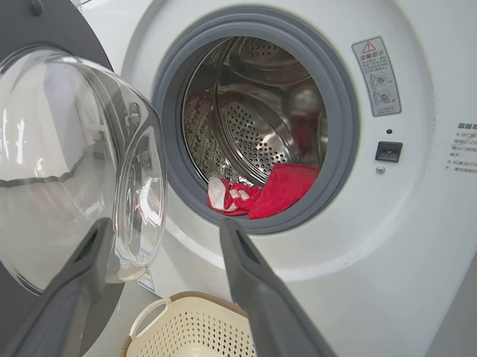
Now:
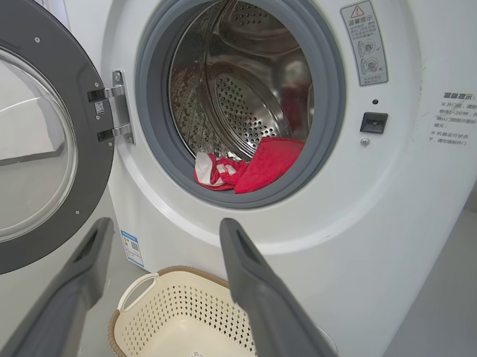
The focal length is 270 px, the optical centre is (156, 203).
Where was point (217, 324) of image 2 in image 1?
[230, 353]
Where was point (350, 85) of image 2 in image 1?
[364, 115]
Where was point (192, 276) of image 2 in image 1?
[205, 302]
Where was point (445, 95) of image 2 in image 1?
[459, 126]
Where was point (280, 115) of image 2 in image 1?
[290, 141]
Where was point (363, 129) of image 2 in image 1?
[378, 158]
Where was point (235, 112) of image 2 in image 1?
[246, 138]
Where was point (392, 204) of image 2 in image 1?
[411, 231]
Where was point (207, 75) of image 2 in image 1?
[218, 103]
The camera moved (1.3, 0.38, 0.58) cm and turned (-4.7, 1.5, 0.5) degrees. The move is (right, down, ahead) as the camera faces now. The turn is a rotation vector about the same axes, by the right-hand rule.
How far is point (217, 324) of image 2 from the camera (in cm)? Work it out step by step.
In image 1: (230, 353)
Lens distortion: small
With the camera's turn undone = (230, 353) rotated by (4.7, -1.5, -0.5) degrees = (221, 324)
Shift in x = 221 - 217 = 4 px, too small to triangulate
Estimated depth ≈ 59.2 cm
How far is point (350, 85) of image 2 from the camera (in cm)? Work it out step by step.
In image 1: (364, 115)
Lens distortion: too large to triangulate
Estimated depth ≈ 28.6 cm
